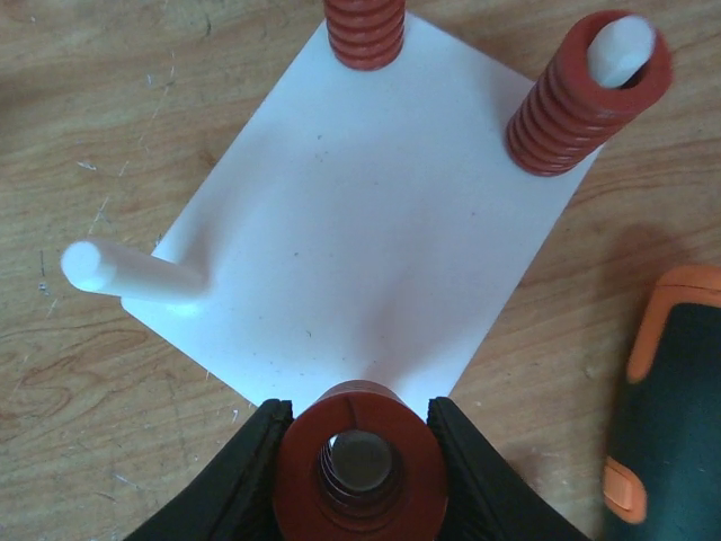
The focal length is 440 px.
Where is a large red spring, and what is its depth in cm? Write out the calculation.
Location: (569, 115)
Endpoints: (554, 55), (615, 132)
Span in the image = √((615 − 554)² + (132 − 55)²) = 98 px
Physical span ≈ 2.8 cm
Depth = focal length × physical span / span in the image = 440 × 2.8 / 98 = 12.6 cm
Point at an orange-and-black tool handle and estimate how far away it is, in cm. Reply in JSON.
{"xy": [661, 473], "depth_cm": 13.1}
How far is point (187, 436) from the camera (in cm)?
16.8
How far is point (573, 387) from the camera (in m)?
0.165
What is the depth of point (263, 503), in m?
0.071
